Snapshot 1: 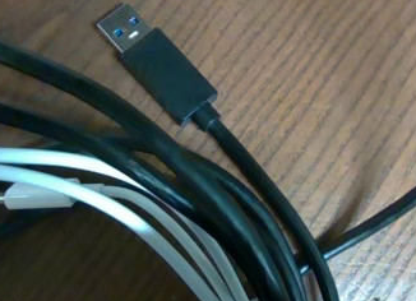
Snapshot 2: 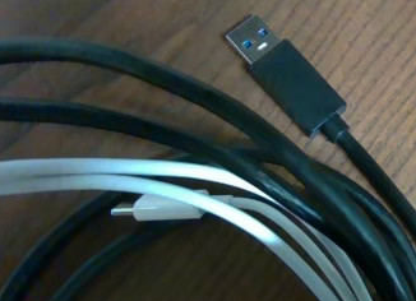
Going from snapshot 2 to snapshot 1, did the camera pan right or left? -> Right
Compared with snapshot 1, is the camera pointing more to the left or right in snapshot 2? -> Left
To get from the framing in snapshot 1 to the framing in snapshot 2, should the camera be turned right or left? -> Left
